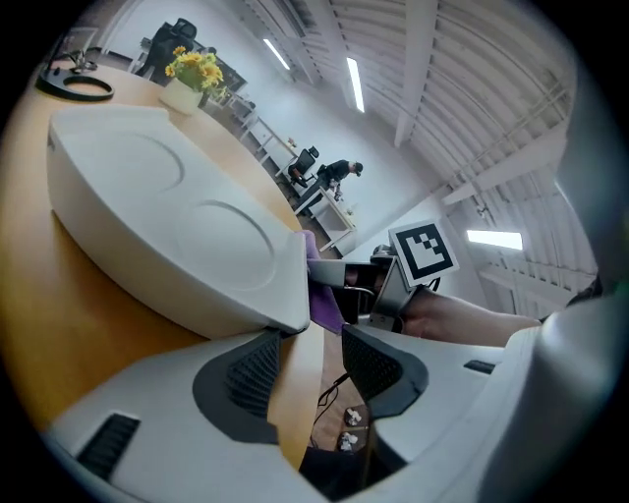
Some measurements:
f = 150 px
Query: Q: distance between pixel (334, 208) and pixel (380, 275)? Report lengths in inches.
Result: 103.0 inches
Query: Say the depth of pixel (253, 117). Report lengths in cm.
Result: 375.3 centimeters
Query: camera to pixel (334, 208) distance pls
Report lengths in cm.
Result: 263.6 centimeters
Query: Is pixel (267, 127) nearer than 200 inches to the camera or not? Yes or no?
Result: yes
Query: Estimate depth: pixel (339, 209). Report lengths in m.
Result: 2.617 meters
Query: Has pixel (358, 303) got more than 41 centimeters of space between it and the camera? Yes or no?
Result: no
